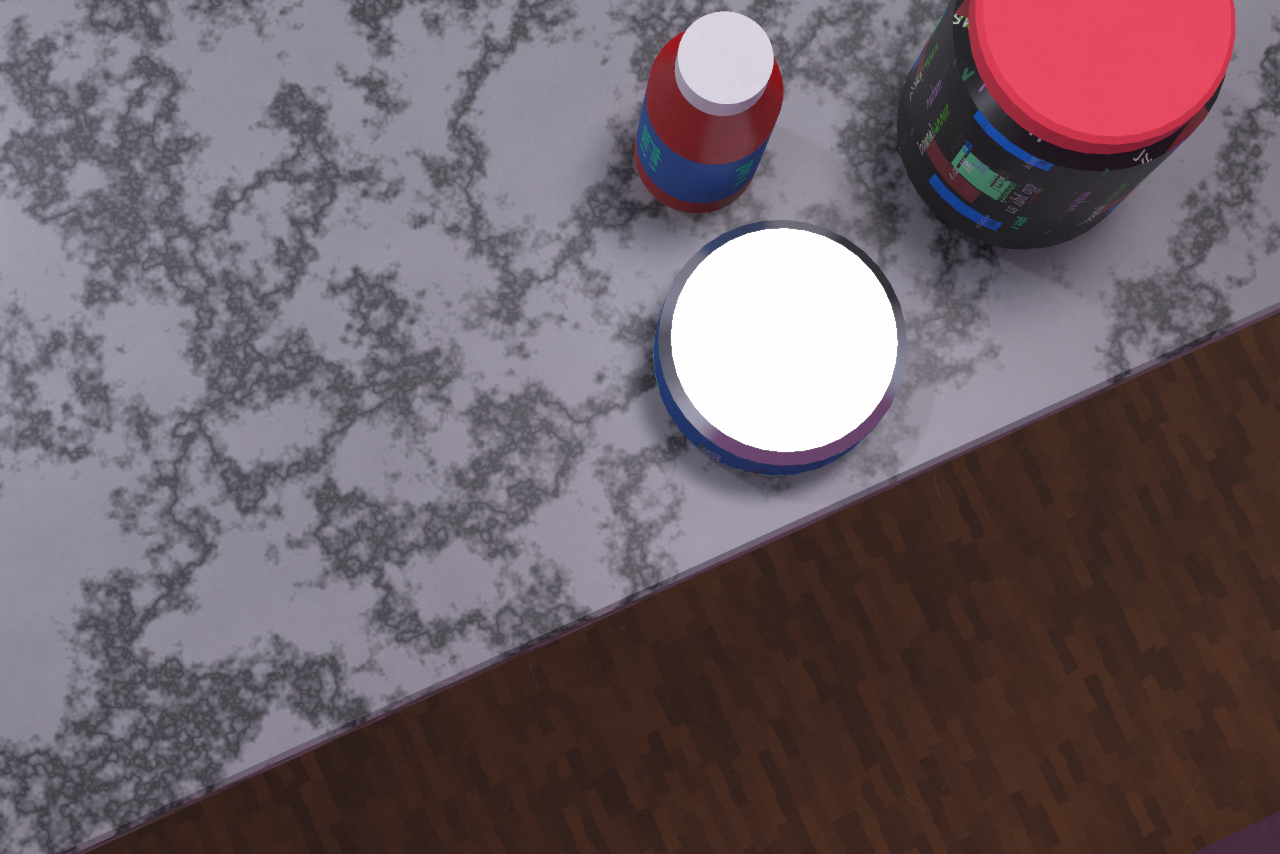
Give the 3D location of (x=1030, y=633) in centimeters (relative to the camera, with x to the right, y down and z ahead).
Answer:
(26.3, 13.9, 161.8)

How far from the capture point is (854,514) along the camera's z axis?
162.4 centimetres

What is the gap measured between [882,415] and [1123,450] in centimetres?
86.4

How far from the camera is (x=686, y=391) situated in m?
0.808

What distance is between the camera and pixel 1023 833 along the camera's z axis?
159.7 centimetres

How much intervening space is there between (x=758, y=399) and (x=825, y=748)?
82.4 centimetres

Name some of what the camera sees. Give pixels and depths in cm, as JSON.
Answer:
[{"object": "bottle", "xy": [708, 113], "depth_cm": 75.9}]

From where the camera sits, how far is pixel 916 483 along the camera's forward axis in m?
1.630

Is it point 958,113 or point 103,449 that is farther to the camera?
point 103,449

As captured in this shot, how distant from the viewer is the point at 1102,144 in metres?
0.732

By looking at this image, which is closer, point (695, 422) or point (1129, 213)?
point (695, 422)

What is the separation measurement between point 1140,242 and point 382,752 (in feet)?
2.773

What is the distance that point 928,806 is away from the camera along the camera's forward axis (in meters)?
1.596

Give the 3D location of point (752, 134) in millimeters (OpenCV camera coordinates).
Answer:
(36, -94, 775)

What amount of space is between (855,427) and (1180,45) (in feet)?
0.546

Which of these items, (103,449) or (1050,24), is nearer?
(1050,24)

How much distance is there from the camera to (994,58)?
0.732 m

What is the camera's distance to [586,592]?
83.1cm
